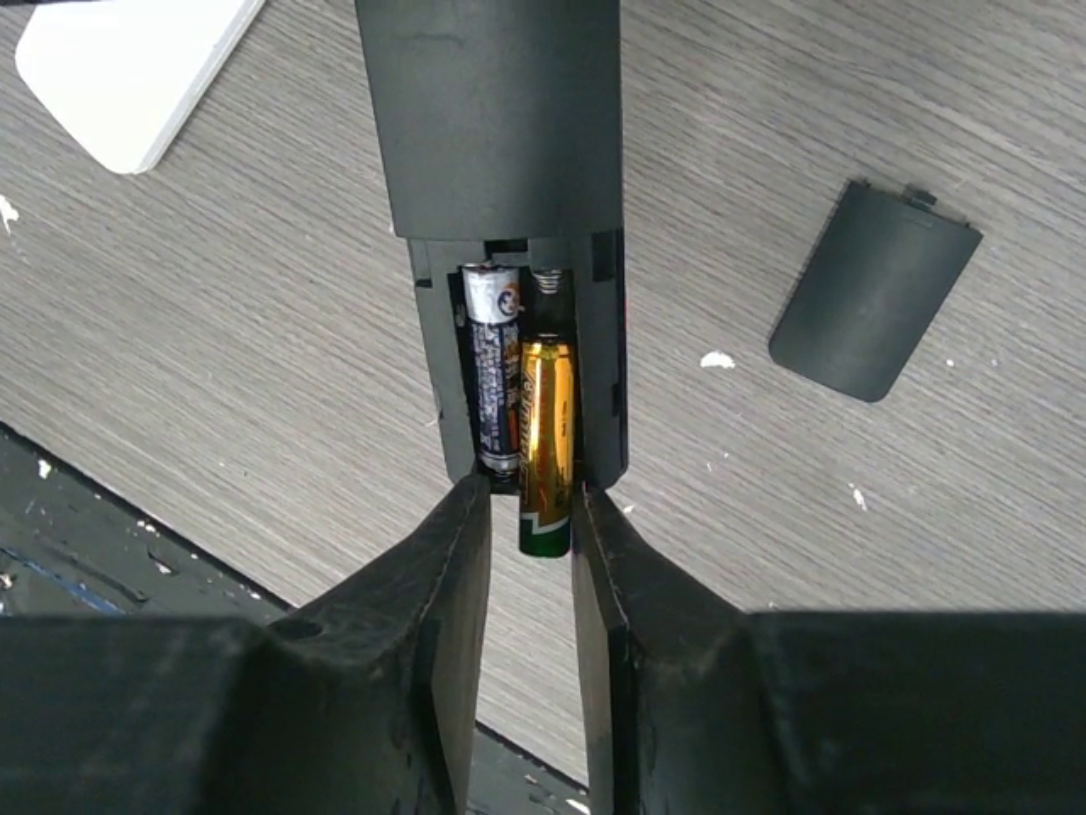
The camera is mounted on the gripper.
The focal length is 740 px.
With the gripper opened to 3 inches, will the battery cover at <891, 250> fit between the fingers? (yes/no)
Yes
